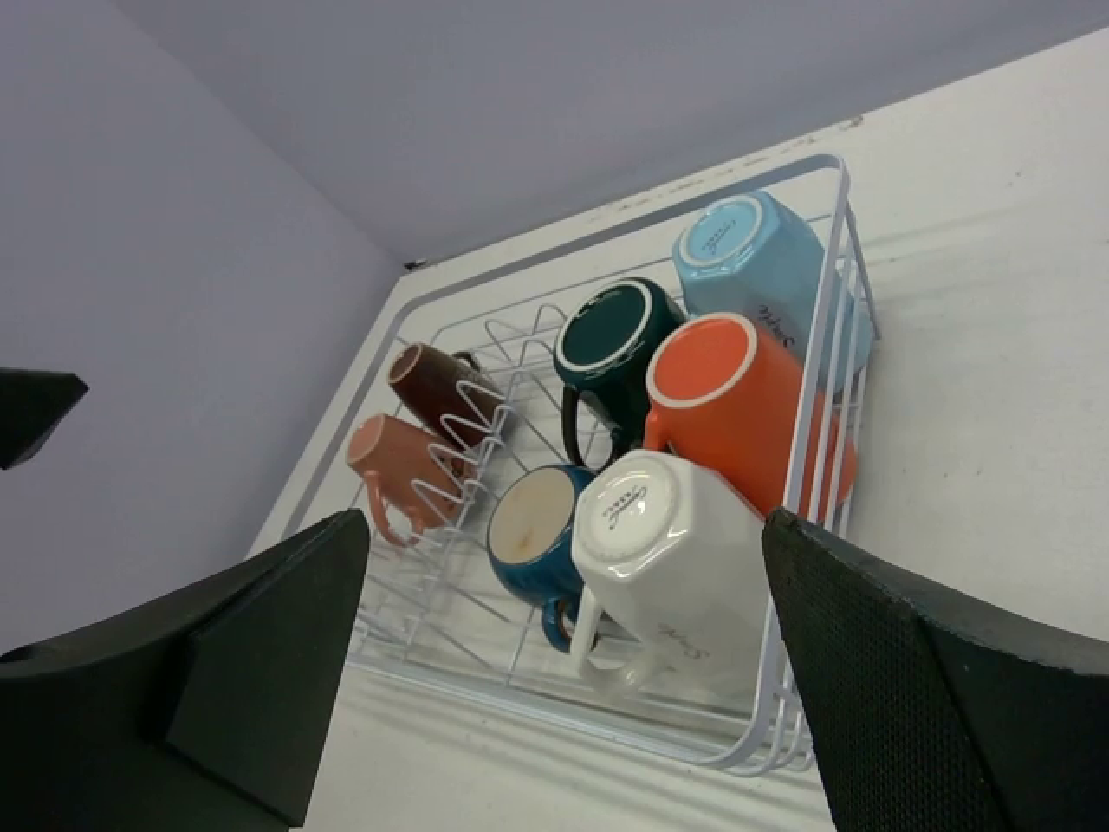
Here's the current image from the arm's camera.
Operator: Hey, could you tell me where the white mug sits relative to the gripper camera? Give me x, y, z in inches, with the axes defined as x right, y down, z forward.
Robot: [1.6, 1.9, 10.1]
